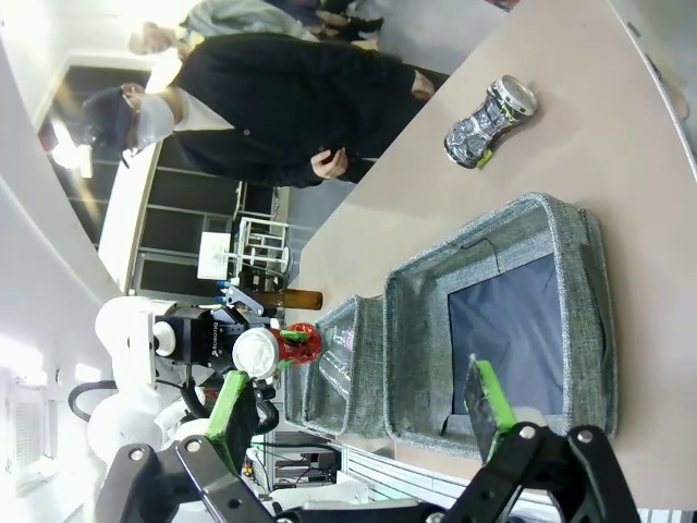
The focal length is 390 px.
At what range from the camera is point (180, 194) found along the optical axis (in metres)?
5.450

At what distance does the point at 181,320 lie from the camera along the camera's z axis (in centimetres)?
42.1

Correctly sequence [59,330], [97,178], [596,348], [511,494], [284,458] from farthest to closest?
[97,178] → [59,330] → [284,458] → [596,348] → [511,494]

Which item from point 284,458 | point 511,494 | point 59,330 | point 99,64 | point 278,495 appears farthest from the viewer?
point 99,64

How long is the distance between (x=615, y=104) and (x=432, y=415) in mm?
429

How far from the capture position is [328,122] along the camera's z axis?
3.099 ft

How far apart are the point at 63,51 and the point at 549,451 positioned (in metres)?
5.265

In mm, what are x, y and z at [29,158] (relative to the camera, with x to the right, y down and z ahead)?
(-2282, -799, 2077)

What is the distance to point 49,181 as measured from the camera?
8.104 feet

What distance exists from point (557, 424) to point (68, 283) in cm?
391.3

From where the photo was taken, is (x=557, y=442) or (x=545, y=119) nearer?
(x=557, y=442)

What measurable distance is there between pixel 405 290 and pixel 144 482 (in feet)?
1.541

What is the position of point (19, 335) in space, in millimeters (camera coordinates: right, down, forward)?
(-2363, 462, 2089)

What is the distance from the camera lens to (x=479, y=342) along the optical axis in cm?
45.2

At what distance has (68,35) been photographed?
3.004 m

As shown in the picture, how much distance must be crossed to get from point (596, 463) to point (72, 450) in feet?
13.646

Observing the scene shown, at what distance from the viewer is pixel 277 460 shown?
94.16 inches

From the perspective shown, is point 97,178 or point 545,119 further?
point 97,178

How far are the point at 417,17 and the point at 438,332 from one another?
2.683 meters

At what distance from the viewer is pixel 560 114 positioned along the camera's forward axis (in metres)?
0.363

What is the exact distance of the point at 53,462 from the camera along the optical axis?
234.7 cm

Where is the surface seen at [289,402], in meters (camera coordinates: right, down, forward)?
(-0.168, 0.367, 1.049)

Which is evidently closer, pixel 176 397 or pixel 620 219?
pixel 620 219
